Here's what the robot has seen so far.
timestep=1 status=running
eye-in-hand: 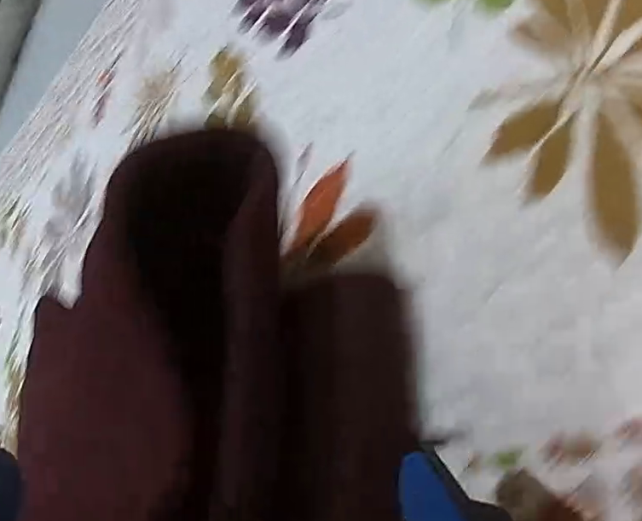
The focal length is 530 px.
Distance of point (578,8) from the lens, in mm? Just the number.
173
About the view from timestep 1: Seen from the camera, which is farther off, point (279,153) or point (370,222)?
point (279,153)
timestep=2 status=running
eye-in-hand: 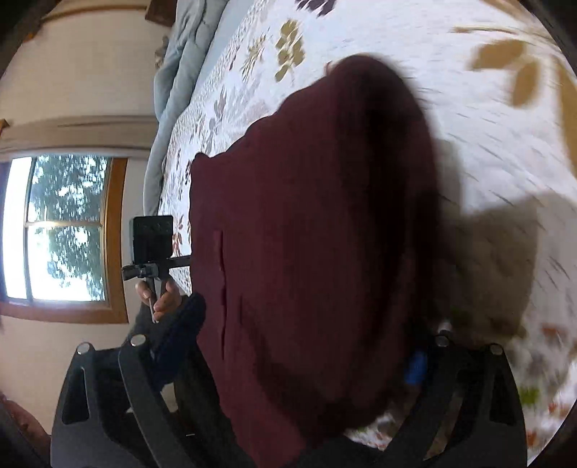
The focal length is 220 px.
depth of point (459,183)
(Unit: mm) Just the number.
71
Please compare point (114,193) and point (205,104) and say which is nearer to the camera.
point (205,104)
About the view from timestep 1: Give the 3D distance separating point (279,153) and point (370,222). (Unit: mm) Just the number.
79
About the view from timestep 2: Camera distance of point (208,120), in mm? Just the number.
498
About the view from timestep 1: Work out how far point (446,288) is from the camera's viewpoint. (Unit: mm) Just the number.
192
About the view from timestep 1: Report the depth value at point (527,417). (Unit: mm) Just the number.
158
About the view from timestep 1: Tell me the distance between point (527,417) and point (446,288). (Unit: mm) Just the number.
56
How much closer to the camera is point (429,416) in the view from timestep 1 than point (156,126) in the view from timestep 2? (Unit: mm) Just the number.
1253
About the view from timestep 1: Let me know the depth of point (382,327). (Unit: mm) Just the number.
192
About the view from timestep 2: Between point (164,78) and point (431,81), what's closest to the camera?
point (431,81)
